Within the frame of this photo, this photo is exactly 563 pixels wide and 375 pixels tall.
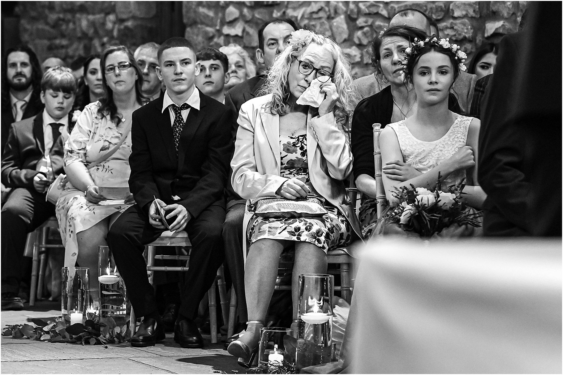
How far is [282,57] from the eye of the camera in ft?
23.6

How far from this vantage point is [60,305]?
390 inches

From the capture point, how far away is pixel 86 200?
859 centimetres

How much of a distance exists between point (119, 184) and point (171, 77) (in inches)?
36.6

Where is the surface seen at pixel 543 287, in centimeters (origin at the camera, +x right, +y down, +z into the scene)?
(24, 9, 123)

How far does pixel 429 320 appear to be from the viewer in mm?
1381

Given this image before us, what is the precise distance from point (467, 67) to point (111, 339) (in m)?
3.59

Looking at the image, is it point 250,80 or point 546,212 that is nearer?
point 546,212

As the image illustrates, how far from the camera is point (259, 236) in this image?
6.32 meters

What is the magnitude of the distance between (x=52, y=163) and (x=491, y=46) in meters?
3.37

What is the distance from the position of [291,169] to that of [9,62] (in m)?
5.52

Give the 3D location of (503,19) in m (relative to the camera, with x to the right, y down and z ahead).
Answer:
(1.81, -1.37, 11.09)

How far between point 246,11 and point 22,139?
3.26 metres

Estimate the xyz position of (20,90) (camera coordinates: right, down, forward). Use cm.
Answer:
(-225, -83, 1175)

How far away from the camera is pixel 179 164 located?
7883 mm

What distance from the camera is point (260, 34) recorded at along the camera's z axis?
31.7 feet

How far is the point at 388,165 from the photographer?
20.6 feet

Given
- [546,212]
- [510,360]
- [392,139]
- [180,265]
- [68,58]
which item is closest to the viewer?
[510,360]

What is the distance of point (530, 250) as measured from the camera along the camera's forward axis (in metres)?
1.38

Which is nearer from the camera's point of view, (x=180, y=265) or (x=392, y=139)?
(x=392, y=139)

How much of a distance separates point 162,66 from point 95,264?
125 cm

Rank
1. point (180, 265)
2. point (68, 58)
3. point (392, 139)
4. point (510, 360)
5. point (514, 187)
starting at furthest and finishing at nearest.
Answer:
1. point (68, 58)
2. point (180, 265)
3. point (392, 139)
4. point (514, 187)
5. point (510, 360)
